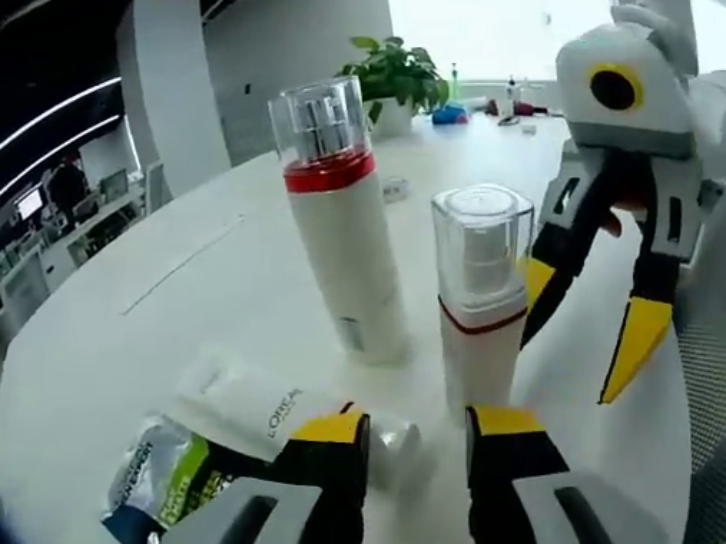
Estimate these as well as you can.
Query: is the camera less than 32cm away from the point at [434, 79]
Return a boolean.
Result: false
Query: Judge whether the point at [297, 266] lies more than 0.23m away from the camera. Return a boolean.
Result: true
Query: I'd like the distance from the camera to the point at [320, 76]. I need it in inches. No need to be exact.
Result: about 94in
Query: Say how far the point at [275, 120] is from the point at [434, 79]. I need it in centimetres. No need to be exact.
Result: about 86cm
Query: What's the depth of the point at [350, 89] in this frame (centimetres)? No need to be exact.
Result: about 12cm
